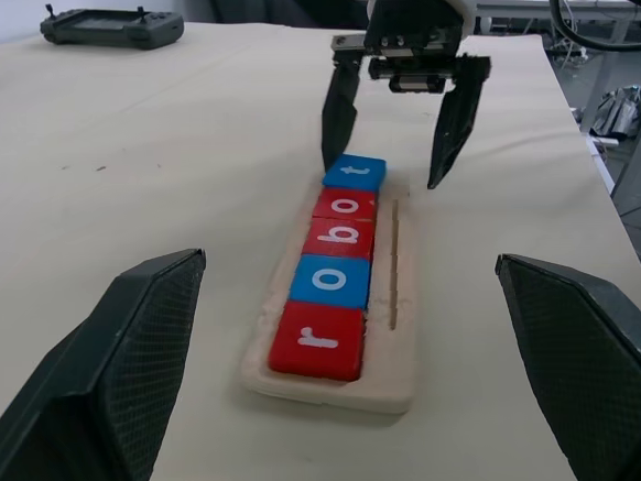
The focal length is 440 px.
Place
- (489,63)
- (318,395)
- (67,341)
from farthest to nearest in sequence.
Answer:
(489,63) > (318,395) > (67,341)

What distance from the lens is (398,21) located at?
228 millimetres

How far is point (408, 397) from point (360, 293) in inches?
1.93

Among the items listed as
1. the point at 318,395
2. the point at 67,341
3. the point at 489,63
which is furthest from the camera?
the point at 489,63

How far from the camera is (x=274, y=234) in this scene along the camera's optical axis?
0.814 feet

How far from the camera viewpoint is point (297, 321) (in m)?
0.18

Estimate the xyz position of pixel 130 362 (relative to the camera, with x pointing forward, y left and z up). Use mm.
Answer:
(64, 28, -18)

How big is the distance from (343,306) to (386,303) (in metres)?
0.02

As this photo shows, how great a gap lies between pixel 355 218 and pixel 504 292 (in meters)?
0.14

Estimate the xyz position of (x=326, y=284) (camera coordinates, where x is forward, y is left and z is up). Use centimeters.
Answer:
(19.3, -0.3, -2.0)

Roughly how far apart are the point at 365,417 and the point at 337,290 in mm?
55

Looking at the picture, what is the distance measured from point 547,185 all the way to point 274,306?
0.21 m

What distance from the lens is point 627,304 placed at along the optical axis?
0.07 meters

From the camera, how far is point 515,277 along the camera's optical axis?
0.09m

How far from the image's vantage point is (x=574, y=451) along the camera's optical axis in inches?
2.85

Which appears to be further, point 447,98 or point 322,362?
point 447,98

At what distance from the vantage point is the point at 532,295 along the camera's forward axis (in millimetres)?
87

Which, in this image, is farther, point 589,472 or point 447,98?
point 447,98

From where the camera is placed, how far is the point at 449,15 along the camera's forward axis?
0.727 ft

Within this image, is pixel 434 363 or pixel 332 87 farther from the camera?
pixel 332 87

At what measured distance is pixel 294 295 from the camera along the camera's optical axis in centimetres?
18.8

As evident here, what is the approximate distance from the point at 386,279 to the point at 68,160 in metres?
0.27

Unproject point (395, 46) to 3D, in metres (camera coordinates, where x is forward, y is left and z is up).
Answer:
(0.237, -0.042, 0.107)
